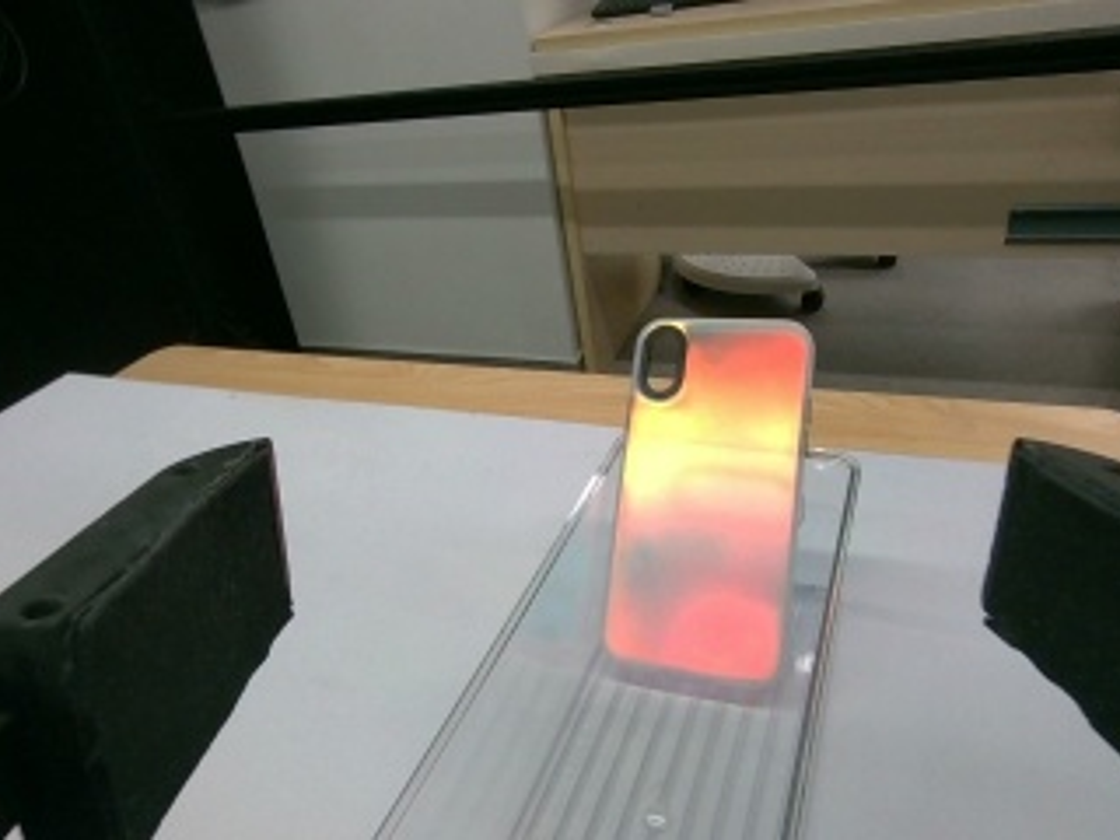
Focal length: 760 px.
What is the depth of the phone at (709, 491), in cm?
30.7
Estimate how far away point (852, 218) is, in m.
1.341
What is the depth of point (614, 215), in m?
1.503
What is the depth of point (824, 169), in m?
1.311
